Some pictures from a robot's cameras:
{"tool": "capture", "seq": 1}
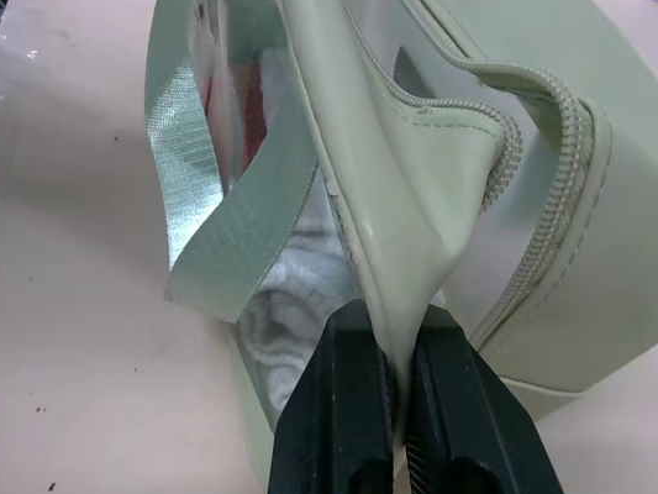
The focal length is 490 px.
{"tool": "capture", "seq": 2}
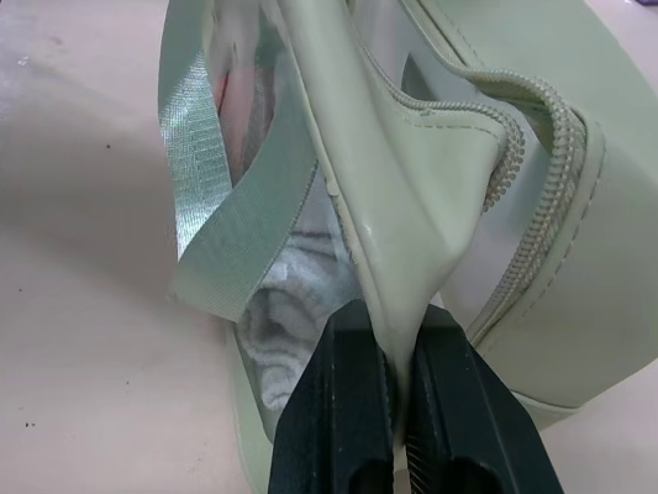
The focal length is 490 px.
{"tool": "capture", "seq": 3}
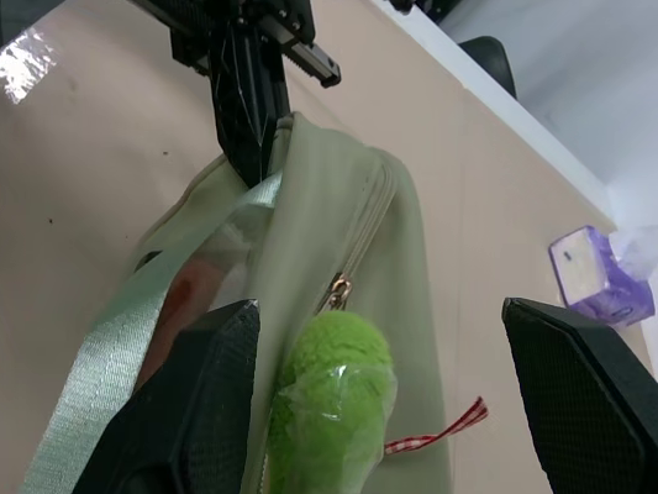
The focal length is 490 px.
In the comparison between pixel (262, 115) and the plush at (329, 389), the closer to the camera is the plush at (329, 389).
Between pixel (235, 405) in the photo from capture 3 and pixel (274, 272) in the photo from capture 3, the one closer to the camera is pixel (235, 405) in the photo from capture 3.
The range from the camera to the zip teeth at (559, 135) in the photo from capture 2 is 0.078 meters.
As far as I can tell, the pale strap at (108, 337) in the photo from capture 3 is 0.119 meters from the camera.
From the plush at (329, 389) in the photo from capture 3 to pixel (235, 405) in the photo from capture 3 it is 0.026 meters.
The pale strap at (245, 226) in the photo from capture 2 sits 0.135 meters from the camera.
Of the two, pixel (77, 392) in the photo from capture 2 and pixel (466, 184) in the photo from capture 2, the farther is pixel (77, 392) in the photo from capture 2.
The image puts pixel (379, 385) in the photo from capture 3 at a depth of 0.106 meters.
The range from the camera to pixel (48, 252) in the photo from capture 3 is 0.245 meters.
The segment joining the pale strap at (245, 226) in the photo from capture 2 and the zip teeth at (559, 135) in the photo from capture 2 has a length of 0.084 meters.
